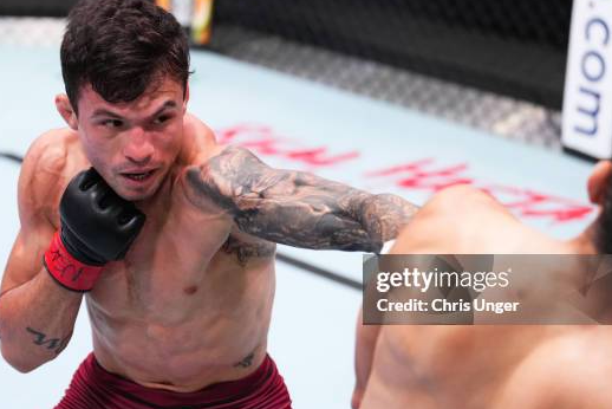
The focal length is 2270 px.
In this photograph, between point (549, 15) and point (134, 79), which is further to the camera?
point (549, 15)

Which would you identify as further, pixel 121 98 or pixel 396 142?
pixel 396 142

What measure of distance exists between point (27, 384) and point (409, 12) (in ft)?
22.1

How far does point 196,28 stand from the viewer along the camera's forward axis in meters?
13.3

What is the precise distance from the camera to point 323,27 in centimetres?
1291

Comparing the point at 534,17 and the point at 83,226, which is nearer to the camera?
the point at 83,226

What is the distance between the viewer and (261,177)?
4.10m

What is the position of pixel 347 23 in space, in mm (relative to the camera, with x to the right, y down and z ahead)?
(236, -1019, 12780)

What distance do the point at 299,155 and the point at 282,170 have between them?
5763 millimetres

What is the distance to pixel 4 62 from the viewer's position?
12607 millimetres

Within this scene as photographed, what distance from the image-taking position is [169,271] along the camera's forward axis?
4.35 meters

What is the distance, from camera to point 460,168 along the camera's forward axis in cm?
969

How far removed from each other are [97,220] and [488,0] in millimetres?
8081

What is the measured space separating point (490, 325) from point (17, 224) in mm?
5844

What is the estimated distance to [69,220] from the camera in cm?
407

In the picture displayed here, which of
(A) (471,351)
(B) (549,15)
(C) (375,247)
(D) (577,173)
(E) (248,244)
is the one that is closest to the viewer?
(A) (471,351)

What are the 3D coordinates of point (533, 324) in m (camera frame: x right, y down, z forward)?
(0.24, 0.13, 2.40)

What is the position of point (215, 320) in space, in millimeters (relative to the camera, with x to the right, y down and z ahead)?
(-178, 229, 4472)

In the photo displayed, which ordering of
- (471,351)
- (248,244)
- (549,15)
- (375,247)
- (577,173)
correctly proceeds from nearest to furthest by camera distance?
1. (471,351)
2. (375,247)
3. (248,244)
4. (577,173)
5. (549,15)

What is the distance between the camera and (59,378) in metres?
6.22

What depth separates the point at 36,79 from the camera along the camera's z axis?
1198 cm

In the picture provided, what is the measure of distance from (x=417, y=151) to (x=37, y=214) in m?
5.75

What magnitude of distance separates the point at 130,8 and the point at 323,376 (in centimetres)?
251
